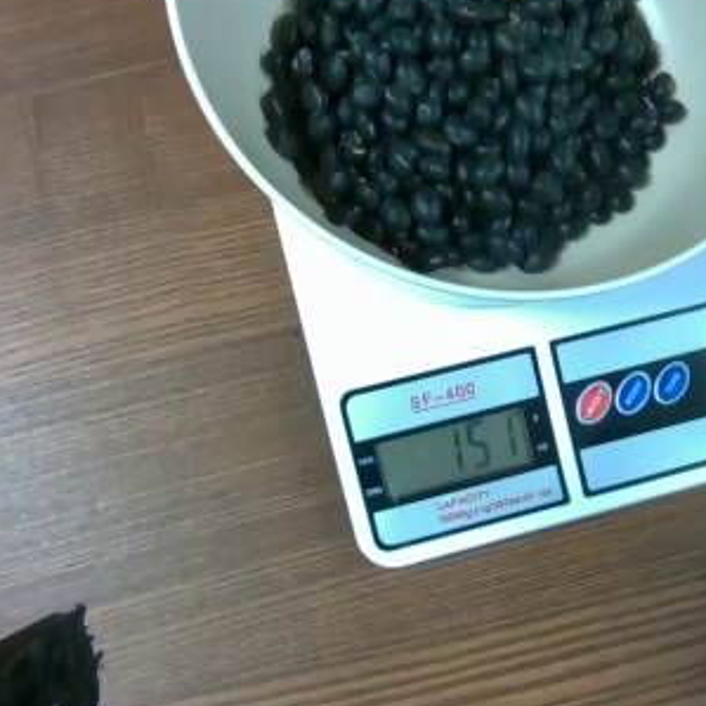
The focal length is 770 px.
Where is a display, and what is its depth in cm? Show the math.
Pixel: (471, 449)
Opposite edges: (383, 473), (527, 434)
Apparent size = sqrt((527 - 383)^2 + (473 - 434)^2) = 149 px
Actual size: about 5.0 cm
Depth = focal length * actual size / apparent size = 770 * 5.0 / 149 = 25.8 cm
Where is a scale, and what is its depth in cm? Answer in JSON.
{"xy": [523, 421], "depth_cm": 26.2}
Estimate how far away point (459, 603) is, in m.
0.275
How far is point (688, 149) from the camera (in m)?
0.239
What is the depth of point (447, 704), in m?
0.272
